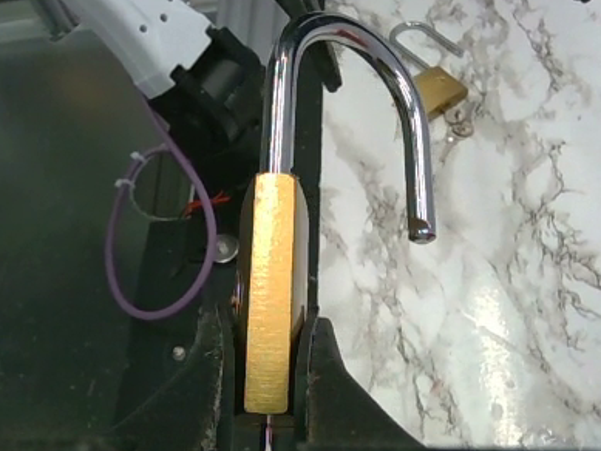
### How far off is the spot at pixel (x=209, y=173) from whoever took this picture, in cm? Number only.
54.9

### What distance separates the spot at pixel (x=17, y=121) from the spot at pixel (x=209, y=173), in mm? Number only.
297

